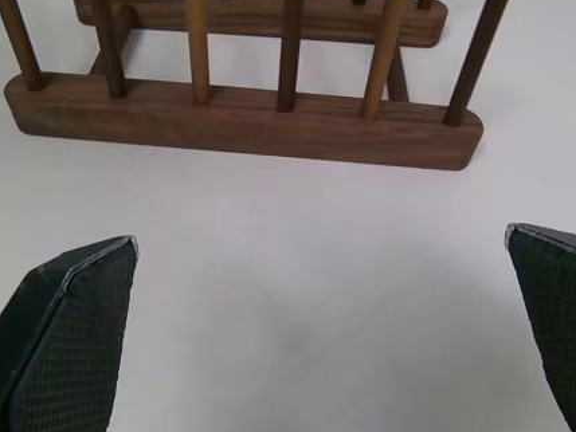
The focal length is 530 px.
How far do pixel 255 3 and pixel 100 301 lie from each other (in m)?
0.242

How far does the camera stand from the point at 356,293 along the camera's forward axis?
184 mm

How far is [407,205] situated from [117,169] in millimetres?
120

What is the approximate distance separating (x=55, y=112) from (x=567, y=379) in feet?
0.693

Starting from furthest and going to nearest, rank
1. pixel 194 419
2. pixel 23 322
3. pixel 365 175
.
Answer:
pixel 365 175 > pixel 194 419 > pixel 23 322

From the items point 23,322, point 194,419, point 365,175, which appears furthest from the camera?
point 365,175

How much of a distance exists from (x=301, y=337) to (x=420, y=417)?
0.043 metres

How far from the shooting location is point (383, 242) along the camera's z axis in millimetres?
199

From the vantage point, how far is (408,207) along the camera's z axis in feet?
0.693

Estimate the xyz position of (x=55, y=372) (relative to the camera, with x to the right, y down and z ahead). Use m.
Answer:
(-0.029, 0.020, 0.066)

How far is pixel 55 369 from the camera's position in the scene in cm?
6.6

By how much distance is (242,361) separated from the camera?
0.166 metres

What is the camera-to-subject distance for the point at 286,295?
7.19 inches

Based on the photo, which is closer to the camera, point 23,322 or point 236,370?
point 23,322

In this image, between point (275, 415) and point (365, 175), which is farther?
point (365, 175)

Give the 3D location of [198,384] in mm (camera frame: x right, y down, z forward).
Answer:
(-27, 51, 160)

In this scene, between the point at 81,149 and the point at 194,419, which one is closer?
the point at 194,419

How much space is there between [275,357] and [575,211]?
0.440 feet

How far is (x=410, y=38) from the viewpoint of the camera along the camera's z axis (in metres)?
0.291

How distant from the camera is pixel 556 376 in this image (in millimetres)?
87

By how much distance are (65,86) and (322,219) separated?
127 millimetres

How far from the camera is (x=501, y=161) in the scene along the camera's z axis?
23.1 centimetres

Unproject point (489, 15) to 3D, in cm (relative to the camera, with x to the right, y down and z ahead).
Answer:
(7.1, -7.1, 18.8)
